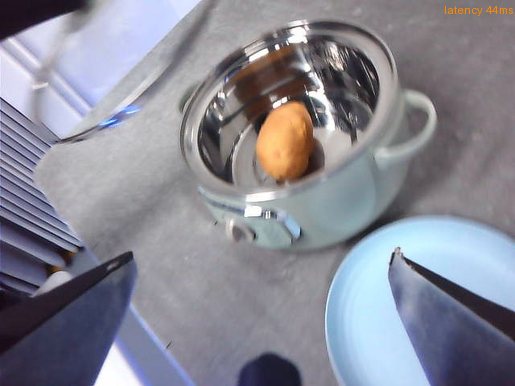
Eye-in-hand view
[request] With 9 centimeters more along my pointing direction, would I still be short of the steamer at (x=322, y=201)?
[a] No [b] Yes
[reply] [b] Yes
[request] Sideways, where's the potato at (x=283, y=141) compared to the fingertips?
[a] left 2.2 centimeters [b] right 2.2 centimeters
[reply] [b] right 2.2 centimeters
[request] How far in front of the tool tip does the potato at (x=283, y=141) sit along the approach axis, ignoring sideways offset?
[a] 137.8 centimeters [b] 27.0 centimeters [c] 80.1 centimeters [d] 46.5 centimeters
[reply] [b] 27.0 centimeters
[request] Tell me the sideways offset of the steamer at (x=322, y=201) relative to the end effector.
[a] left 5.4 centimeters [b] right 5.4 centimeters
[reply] [b] right 5.4 centimeters
